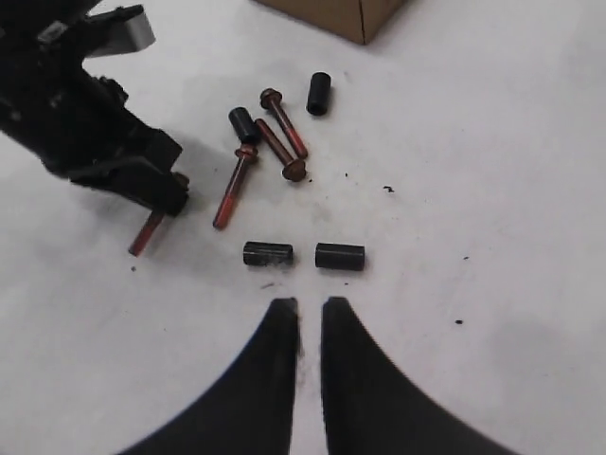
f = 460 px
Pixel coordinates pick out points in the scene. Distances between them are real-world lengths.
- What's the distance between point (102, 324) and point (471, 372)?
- Close to 26.1 centimetres.
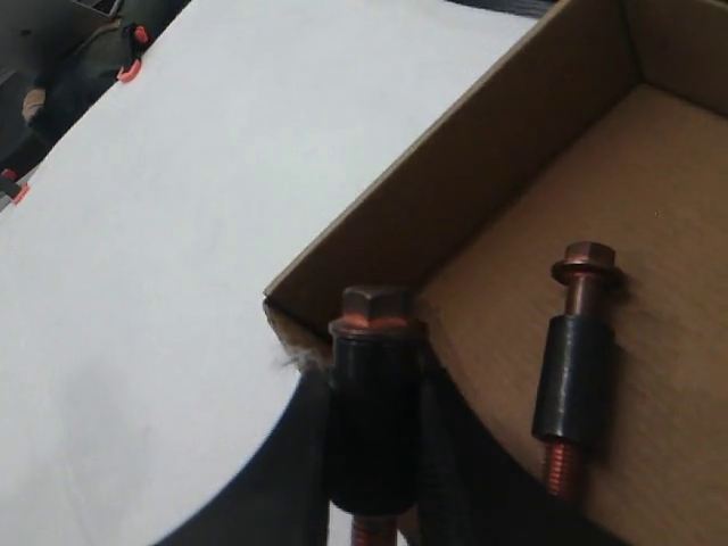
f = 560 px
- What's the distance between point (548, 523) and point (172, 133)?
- Close to 35.5 centimetres.
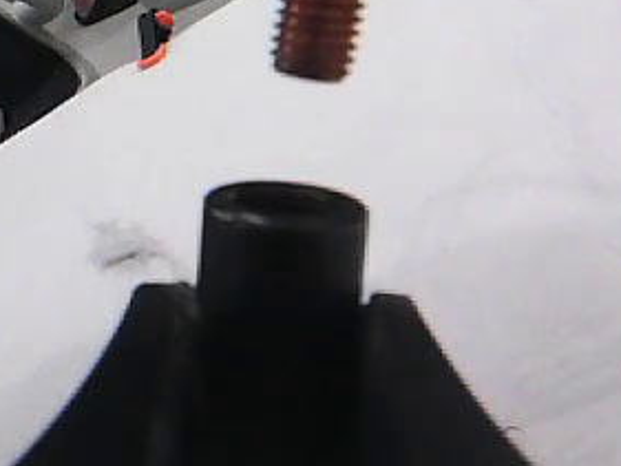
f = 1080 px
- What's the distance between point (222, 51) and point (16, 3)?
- Close to 133.5 centimetres.
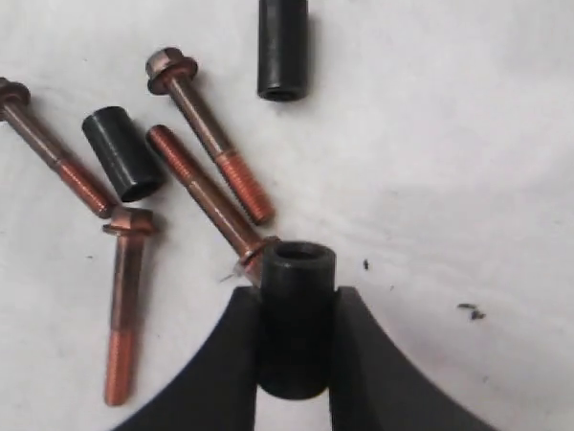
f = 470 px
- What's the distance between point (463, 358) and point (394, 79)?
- Close to 10.5 centimetres.
